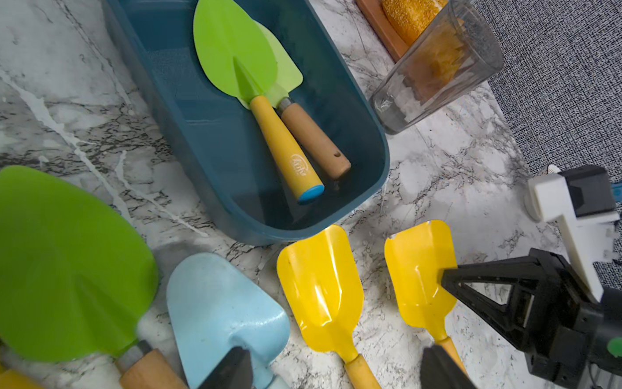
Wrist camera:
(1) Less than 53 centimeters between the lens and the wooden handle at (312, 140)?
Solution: yes
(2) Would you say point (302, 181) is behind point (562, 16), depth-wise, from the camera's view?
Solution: no
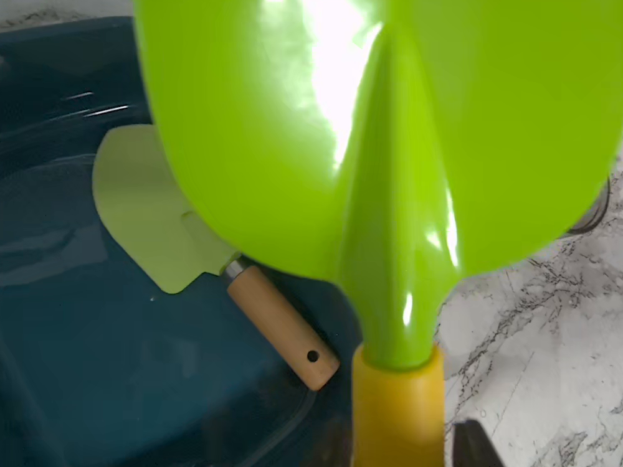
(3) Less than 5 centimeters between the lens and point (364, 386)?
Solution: no
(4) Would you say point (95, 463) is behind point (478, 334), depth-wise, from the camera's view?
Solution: no
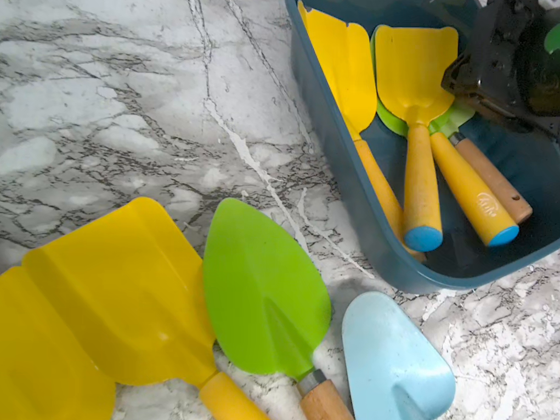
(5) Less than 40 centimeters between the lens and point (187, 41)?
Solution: yes
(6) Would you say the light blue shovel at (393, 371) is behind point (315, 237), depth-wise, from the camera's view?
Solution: no
